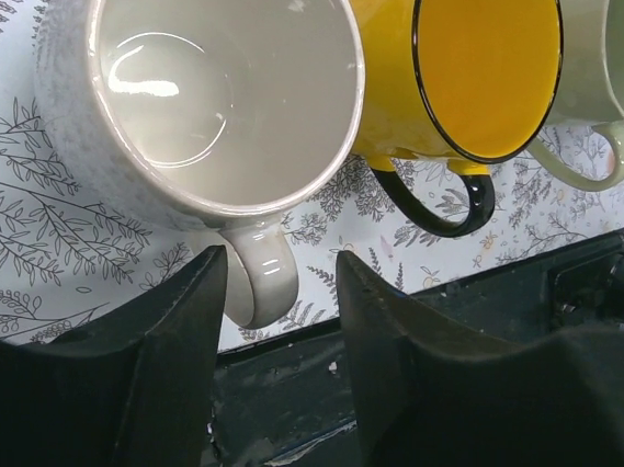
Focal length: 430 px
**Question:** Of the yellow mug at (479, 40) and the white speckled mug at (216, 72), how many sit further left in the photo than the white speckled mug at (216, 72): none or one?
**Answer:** none

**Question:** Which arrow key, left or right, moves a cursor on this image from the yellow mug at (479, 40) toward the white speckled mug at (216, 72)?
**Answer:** left

